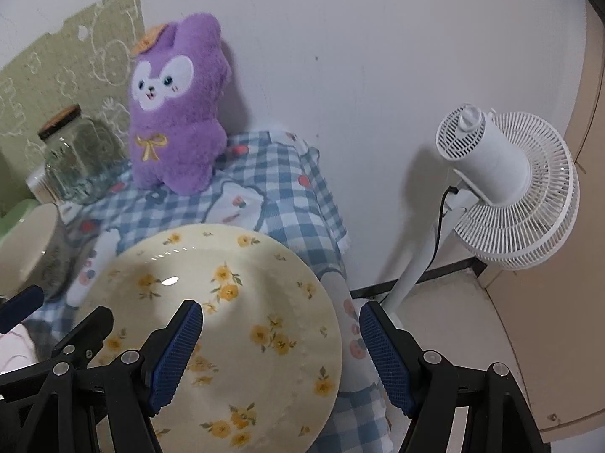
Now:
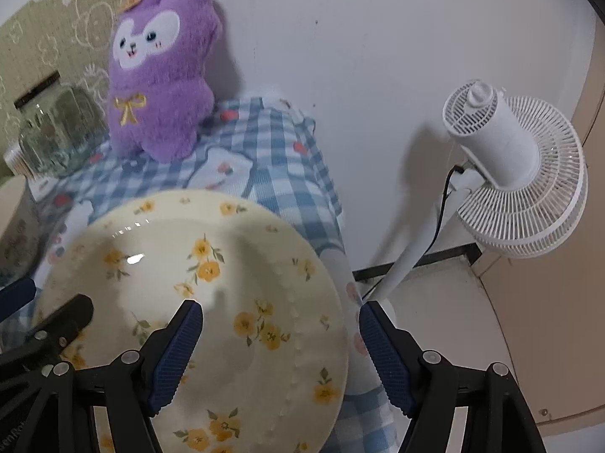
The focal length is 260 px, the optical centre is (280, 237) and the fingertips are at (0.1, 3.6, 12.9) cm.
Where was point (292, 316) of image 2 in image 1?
[298, 327]
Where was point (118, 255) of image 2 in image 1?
[150, 279]
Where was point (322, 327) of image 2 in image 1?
[322, 336]
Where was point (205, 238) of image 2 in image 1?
[226, 265]
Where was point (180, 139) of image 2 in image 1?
[198, 175]
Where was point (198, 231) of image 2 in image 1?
[220, 259]
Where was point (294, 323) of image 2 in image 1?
[300, 333]
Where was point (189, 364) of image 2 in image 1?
[213, 368]
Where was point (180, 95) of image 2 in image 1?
[197, 136]
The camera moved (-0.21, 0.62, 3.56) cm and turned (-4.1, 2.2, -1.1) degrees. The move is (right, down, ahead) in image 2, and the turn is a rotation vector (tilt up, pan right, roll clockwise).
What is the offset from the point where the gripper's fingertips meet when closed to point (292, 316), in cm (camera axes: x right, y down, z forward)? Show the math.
In image 1: (298, 327)
Lens distortion: small
Corrected for the turn = (298, 327) rotated by (4.1, -2.2, 1.1) degrees = (286, 307)
Parallax in y = 307 - 316 = -9 px, too small to triangulate
Depth ≈ 12.7 cm
Right of the camera = (x - centre x) × depth / focal length = (292 - 280) × 12.7 / 260 = 0.6 cm
Down from the camera = (y - centre y) × depth / focal length = (316 - 237) × 12.7 / 260 = 3.9 cm
From the fingertips = (right, down, depth) - fingertips = (0.6, 3.9, 12.7) - (0.1, 3.6, 12.9) = (0.5, 0.3, -0.2) cm
Between the fingers? yes
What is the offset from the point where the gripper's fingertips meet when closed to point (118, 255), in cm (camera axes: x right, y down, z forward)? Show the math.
In image 1: (150, 279)
Lens distortion: too large to triangulate
Depth ≈ 15.9 cm
Right of the camera ≈ -11.6 cm
Down from the camera ≈ 1.3 cm
From the fingertips = (right, down, depth) - fingertips = (-11.6, 1.3, 15.9) - (0.1, 3.6, 12.9) = (-11.7, -2.3, 3.0) cm
Between the fingers? no
